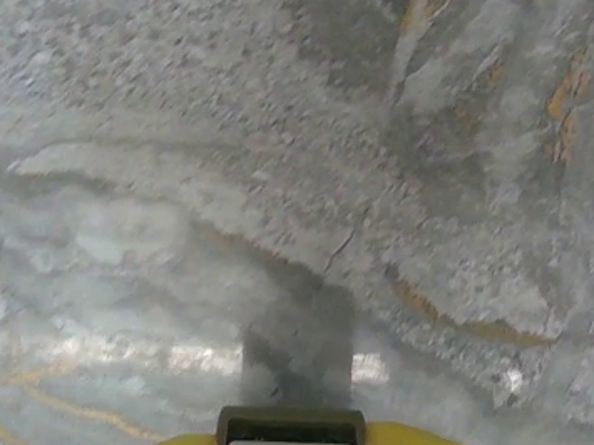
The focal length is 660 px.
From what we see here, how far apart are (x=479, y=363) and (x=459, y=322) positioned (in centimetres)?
1.1

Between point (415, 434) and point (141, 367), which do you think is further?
point (141, 367)

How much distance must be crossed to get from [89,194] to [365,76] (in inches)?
2.41

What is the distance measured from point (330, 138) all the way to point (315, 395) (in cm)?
5.9

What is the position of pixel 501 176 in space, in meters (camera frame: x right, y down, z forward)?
(0.040, -0.009, 0.130)

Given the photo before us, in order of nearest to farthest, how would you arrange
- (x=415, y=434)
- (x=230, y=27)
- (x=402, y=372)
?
(x=415, y=434) → (x=230, y=27) → (x=402, y=372)

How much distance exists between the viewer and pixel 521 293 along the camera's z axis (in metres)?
0.138

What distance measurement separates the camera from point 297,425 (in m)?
0.116

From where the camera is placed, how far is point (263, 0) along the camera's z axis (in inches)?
4.75

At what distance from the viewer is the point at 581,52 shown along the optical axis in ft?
0.398

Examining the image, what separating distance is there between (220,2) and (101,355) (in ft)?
0.268

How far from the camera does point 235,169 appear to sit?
13.2cm

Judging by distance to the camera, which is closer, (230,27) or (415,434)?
(415,434)

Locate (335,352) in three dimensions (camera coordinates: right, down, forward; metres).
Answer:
(0.008, 0.028, 0.145)

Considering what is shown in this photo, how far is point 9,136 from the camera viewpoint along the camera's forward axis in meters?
0.131

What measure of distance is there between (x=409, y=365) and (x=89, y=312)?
0.235 feet

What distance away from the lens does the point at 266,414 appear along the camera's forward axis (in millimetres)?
119

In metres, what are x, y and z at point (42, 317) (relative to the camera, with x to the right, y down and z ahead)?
(-0.057, 0.021, 0.145)

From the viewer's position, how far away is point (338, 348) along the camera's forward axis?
144 millimetres

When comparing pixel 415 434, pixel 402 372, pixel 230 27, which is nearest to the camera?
pixel 415 434

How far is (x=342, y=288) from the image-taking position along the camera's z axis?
0.139 meters

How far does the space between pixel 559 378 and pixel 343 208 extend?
62mm

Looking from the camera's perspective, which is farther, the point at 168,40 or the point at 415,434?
the point at 168,40
